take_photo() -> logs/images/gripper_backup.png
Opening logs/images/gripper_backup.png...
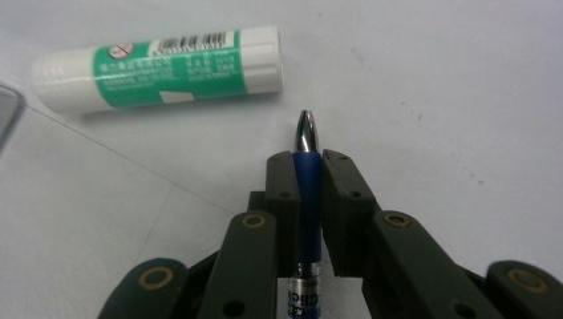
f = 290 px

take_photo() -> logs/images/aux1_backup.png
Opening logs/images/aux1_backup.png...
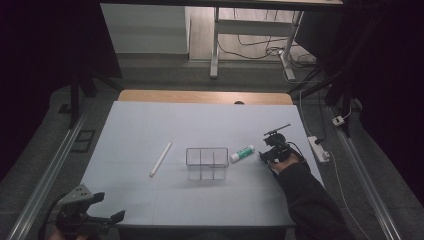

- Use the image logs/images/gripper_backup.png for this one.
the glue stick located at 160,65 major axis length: 3.8 inches
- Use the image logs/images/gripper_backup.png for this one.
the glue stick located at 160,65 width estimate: 0.9 inches
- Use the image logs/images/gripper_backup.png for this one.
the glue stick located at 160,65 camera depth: 4.2 inches
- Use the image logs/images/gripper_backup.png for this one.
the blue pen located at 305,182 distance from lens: 3.6 inches
